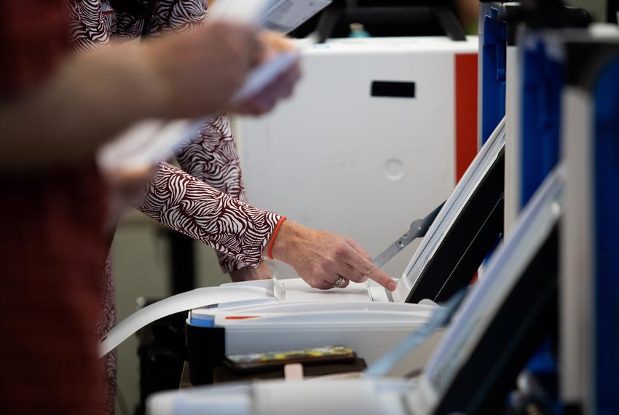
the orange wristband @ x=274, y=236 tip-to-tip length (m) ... 0.06
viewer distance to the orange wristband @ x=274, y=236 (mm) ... 1782
